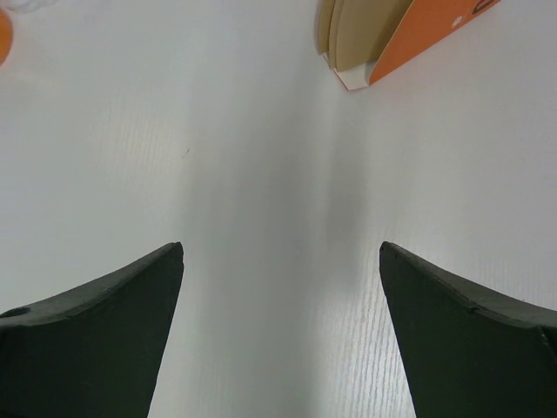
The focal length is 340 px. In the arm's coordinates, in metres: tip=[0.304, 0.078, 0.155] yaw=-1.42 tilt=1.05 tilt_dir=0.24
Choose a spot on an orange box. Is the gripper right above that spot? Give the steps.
Orange box: pixel (428, 21)
Going straight down, the gripper lands at: (307, 257)
Error right in the image: about 0.094 m
Error up in the image: about 0.164 m
Image right, in the arm's axes = (cos(yaw), sin(yaw)) = (cos(-1.42), sin(-1.42)) = (0.150, -0.989)
Image up, in the arm's axes = (-sin(yaw), cos(yaw)) = (0.989, 0.150)
Move = error right * image right + error up * image up = 0.094 * (0.150, -0.989) + 0.164 * (0.989, 0.150) = (0.176, -0.068) m
Goal = tip + move = (0.304, 0.078) + (0.176, -0.068) = (0.480, 0.010) m
Distance to move = sqrt(0.176^2 + (-0.068)^2) = 0.189 m
Lined up (within 0.02 m)? 0.189 >= 0.02, so no
